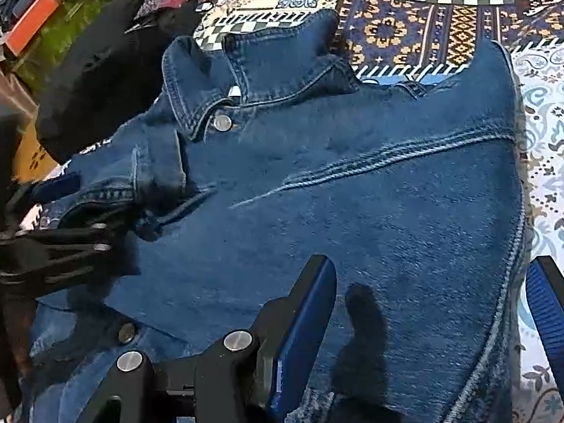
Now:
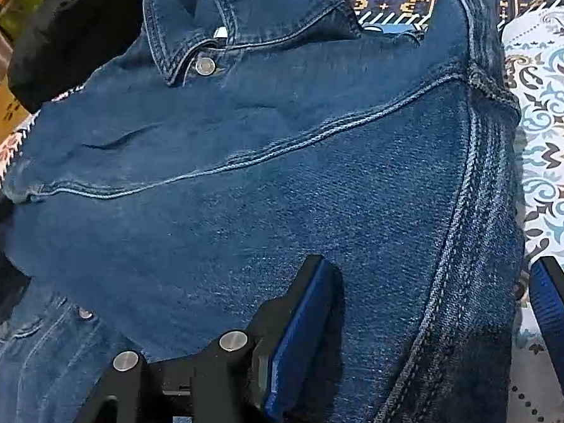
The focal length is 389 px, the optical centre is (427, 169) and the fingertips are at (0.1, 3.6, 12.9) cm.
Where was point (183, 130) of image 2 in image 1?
[205, 178]
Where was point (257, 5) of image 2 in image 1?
[265, 65]
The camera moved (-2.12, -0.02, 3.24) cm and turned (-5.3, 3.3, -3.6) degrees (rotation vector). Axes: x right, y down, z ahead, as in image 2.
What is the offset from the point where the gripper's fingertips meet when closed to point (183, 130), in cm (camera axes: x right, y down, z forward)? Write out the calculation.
In image 1: (205, 178)
Lens distortion: too large to triangulate
Depth by eye ≈ 22.2 cm
Right of the camera ≈ -16.3 cm
Down from the camera ≈ -2.6 cm
From the fingertips = (right, down, depth) − fingertips = (-16.3, -2.6, 22.2) − (0.1, 3.6, 12.9) = (-16.4, -6.2, 9.3) cm
Between the fingers? no
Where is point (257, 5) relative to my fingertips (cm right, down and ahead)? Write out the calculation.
In image 1: (265, 65)
Lens distortion: too large to triangulate
Depth by eye ≈ 27.4 cm
Right of the camera ≈ -13.8 cm
Down from the camera ≈ -13.3 cm
From the fingertips = (right, down, depth) − fingertips = (-13.8, -13.3, 27.4) − (0.1, 3.6, 12.9) = (-13.9, -16.9, 14.5) cm
Between the fingers? no
